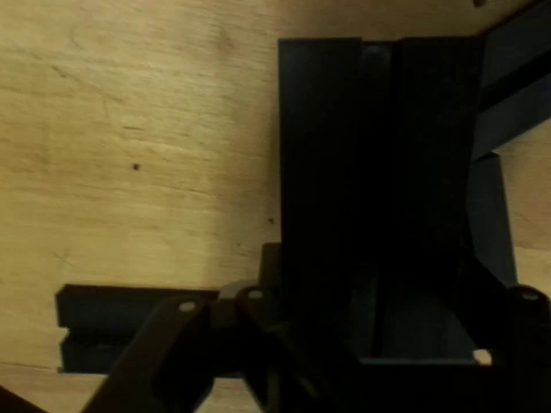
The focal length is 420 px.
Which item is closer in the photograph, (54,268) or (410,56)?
(410,56)

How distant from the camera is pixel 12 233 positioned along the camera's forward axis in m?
0.280

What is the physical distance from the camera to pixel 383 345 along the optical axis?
15.9cm

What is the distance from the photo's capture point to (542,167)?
0.888ft

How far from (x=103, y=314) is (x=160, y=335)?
21.2 cm

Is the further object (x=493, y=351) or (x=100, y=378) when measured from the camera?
(x=100, y=378)

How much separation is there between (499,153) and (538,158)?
0.087ft

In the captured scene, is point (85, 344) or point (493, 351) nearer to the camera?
point (493, 351)

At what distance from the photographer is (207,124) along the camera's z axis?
25.8cm

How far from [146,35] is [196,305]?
18.6 centimetres

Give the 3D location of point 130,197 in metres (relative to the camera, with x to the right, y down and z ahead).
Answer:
(-0.093, -0.006, 0.272)

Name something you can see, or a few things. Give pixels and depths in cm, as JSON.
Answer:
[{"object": "black bar", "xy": [376, 131], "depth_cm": 14.7}]

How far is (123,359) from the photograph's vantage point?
9.4 cm

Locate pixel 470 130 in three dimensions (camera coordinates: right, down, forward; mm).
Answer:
(62, -24, 133)

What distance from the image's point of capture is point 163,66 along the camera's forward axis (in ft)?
0.811

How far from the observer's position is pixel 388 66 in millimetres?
140

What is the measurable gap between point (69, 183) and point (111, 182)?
0.026m

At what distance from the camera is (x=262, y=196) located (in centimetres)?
27.4
